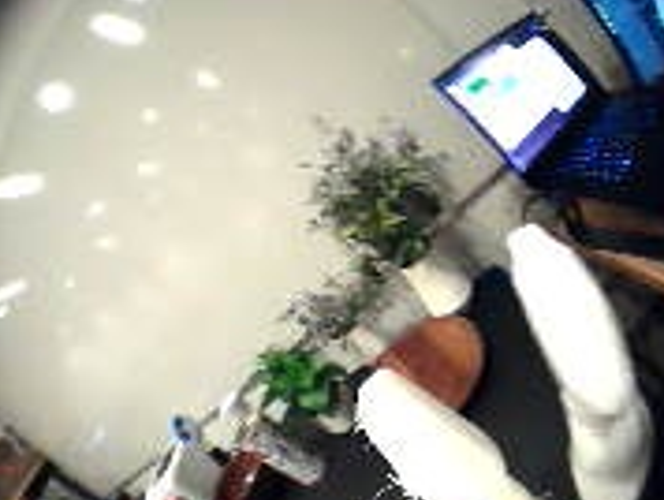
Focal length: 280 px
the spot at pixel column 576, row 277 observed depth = 8.1 centimeters.
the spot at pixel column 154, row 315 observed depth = 72.6 centimeters.
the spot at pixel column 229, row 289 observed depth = 69.2 centimeters.
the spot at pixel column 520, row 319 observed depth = 41.4 centimeters.
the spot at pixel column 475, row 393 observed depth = 36.9 centimeters.
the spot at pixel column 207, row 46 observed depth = 54.0 centimeters.
